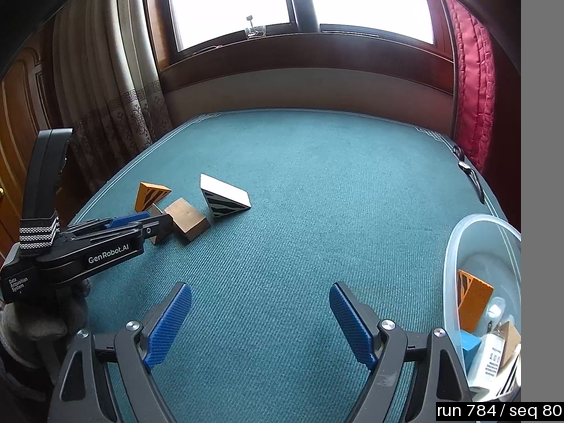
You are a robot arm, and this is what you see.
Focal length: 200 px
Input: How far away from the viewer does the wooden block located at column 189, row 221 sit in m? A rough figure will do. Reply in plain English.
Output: Close to 0.20 m.
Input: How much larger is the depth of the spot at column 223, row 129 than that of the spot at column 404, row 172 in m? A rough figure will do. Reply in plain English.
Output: Just about 0.19 m.
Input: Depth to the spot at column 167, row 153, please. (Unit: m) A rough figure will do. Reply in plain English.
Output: Estimated at 0.38 m.
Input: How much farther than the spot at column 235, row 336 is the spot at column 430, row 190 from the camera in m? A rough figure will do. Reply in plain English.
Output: About 0.07 m.
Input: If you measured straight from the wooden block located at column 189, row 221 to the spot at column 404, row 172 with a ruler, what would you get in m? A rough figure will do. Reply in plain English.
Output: About 0.29 m apart.
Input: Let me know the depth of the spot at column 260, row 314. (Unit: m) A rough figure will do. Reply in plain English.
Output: It's 0.14 m away.
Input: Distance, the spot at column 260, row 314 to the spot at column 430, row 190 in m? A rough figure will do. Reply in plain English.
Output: My estimate is 0.26 m.
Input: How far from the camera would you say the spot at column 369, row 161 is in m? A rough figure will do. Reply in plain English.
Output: Depth: 0.25 m.
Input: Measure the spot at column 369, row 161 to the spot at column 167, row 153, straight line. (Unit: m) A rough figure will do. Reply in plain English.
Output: About 0.39 m.
